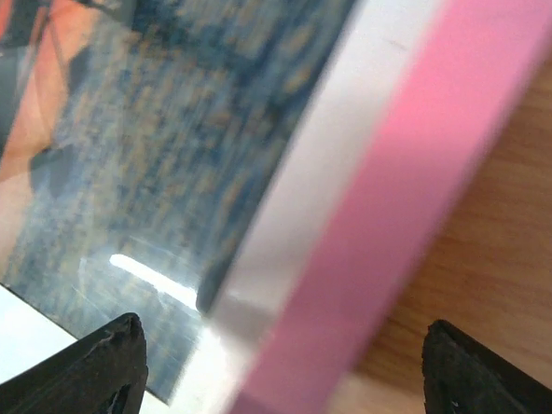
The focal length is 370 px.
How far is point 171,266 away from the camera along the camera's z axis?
116 millimetres

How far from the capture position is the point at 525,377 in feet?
0.210

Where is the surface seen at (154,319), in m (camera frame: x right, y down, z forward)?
(-0.040, 0.037, 0.120)

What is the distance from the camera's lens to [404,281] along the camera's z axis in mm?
98

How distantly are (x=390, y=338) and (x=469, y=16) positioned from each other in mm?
85

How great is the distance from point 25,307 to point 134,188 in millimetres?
67

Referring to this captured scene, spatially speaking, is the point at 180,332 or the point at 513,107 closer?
the point at 513,107

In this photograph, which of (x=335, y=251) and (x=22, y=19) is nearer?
(x=335, y=251)

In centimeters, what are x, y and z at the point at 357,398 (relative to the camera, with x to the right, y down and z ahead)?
(2.4, 5.6, 10.6)

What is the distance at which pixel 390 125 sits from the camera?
9.4cm

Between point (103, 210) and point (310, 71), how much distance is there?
80 millimetres

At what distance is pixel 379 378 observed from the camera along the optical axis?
10.3 centimetres

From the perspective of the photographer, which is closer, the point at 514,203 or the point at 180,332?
the point at 514,203

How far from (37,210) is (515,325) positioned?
0.154m

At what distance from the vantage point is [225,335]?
0.114m

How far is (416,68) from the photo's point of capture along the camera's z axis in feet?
0.298

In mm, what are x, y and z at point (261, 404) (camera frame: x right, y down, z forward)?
(-4, 60, 111)

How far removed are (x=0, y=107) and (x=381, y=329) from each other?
0.485 ft

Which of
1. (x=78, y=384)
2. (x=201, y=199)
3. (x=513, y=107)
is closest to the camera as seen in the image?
(x=78, y=384)

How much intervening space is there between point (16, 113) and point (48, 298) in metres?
0.067

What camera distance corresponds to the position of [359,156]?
9.7 centimetres

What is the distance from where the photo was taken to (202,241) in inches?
4.42

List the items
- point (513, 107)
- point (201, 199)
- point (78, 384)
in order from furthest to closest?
point (201, 199)
point (513, 107)
point (78, 384)
